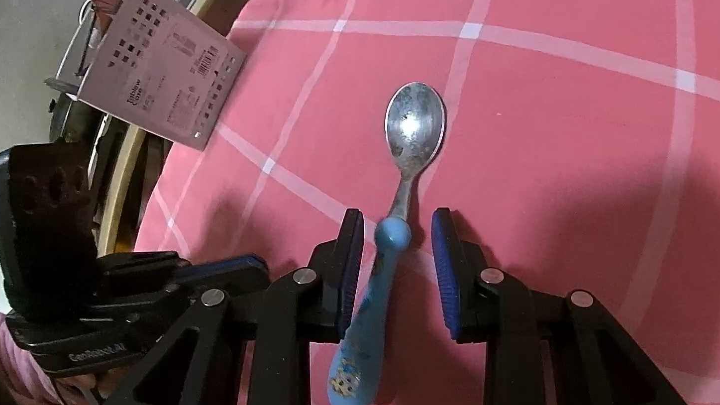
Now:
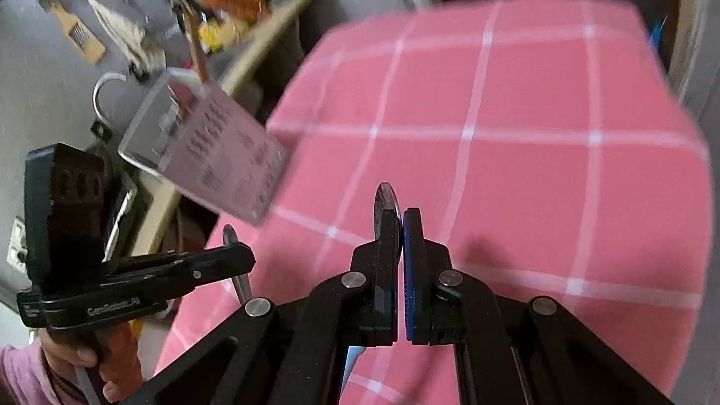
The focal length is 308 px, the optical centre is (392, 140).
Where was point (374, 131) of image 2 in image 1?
[342, 23]
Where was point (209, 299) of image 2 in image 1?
[156, 235]
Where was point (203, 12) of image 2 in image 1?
out of view
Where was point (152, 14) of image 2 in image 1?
out of view
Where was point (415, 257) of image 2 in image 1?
on the gripper
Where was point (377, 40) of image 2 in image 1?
out of view
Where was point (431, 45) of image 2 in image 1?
out of view
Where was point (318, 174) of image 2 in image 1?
[268, 84]
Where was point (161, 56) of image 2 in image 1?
out of view
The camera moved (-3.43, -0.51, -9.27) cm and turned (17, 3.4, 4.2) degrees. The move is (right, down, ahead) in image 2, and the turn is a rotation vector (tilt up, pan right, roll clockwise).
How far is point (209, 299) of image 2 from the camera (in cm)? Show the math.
Match in image 1: (156, 235)
Lens distortion: too large to triangulate
Depth by eye: about 27.3 cm
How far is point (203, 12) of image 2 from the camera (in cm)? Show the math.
Match in image 1: out of view, so can't triangulate
Depth by eye: about 73.4 cm
